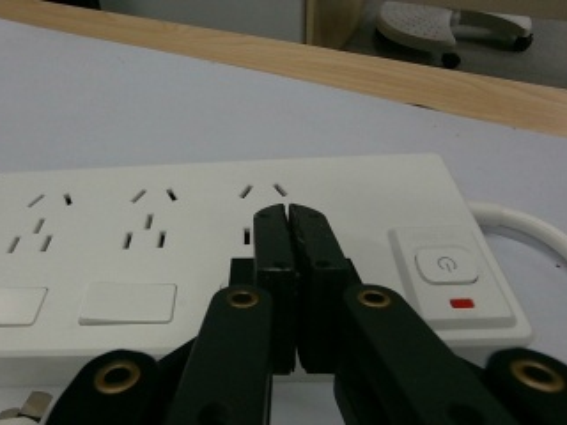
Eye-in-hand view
How far from the raised power button at (450,264) is the point at (215,50) in cm? Just the number. 29.8
Judging by depth only, is the raised power button at (450,264) nearer to the viewer than the point at (342,386)? No.
camera to the point at (179,142) distance pls
I need it in cm. Just the number. 21.8
Of the two, the point at (261,248) and the point at (436,151), which is closest to the camera? point at (261,248)
From the camera, how far is the point at (447,94) in cm? Just the number. 28.8
